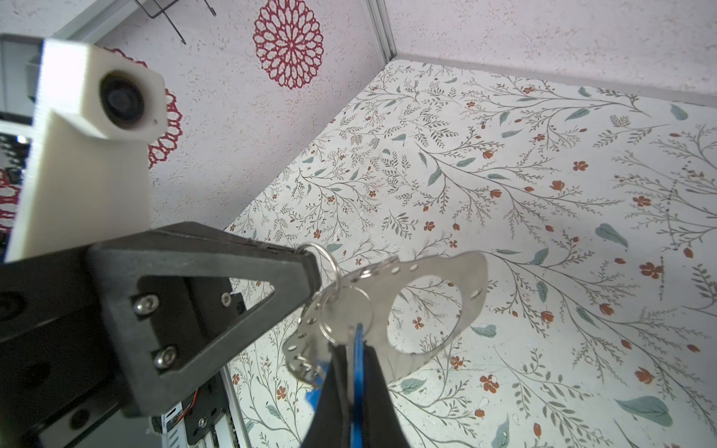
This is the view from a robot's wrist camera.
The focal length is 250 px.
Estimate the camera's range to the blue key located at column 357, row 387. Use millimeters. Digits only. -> 72
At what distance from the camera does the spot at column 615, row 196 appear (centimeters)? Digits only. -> 30.7
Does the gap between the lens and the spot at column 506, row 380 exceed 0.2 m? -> Yes.
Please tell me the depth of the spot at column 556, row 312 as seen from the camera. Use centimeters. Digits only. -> 27.6
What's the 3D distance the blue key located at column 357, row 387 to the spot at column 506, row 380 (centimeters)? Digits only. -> 27.4
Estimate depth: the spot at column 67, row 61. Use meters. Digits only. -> 0.092
